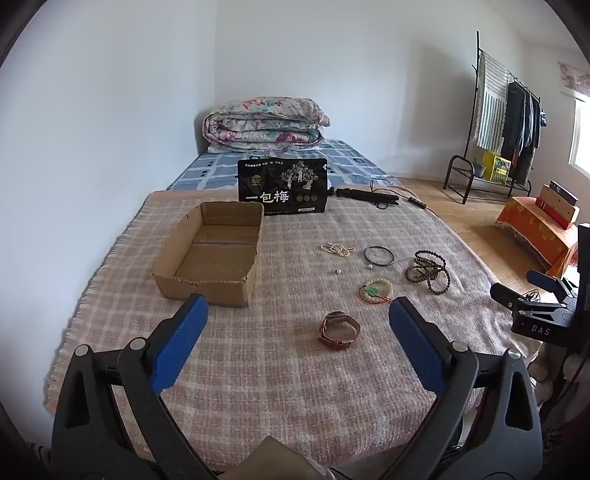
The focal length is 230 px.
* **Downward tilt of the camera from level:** 36°
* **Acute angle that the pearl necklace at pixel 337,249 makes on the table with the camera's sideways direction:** 20°
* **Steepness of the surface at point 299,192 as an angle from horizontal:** 73°
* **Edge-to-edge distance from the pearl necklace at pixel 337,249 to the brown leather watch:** 17.2 centimetres
